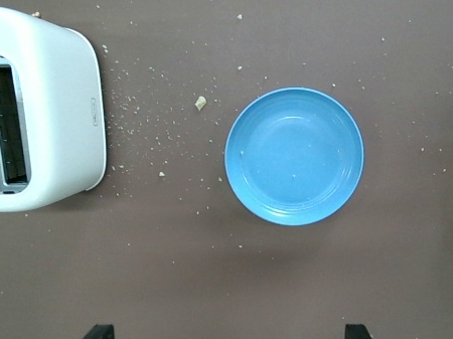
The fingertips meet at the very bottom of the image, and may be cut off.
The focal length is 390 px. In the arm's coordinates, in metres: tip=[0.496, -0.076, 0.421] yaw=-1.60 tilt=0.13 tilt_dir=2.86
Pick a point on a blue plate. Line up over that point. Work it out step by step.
Blue plate: at (294, 145)
Going straight down, the gripper lands at: (258, 165)
Gap right in the image ~ 0.053 m
Gap up in the image ~ 0.029 m
Image right, in the arm's axes = (cos(yaw), sin(yaw)) = (cos(-1.60), sin(-1.60)) = (-0.029, -1.000)
Image up, in the arm's axes = (-sin(yaw), cos(yaw)) = (1.000, -0.029)
Move = gap right * image right + gap up * image up = 0.053 * (-0.029, -1.000) + 0.029 * (1.000, -0.029) = (0.027, -0.054) m
Goal = tip + move = (0.496, -0.076) + (0.027, -0.054) = (0.523, -0.130) m
Distance to move = sqrt(0.027**2 + (-0.054)**2) = 0.060 m
Lined up before moving (within 0.02 m)? 0.060 >= 0.02, so no
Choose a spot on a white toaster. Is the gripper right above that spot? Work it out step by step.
White toaster: at (32, 67)
Going straight down, the gripper lands at: (258, 165)
Gap right in the image ~ -0.233 m
Gap up in the image ~ 0.134 m
Image right, in the arm's axes = (cos(yaw), sin(yaw)) = (cos(-1.60), sin(-1.60)) = (-0.029, -1.000)
Image up, in the arm's axes = (-sin(yaw), cos(yaw)) = (1.000, -0.029)
Move = gap right * image right + gap up * image up = -0.233 * (-0.029, -1.000) + 0.134 * (1.000, -0.029) = (0.141, 0.229) m
Goal = tip + move = (0.496, -0.076) + (0.141, 0.229) = (0.637, 0.153) m
Distance to move = sqrt(0.141**2 + 0.229**2) = 0.269 m
Lined up (within 0.02 m)? 0.269 >= 0.02, so no
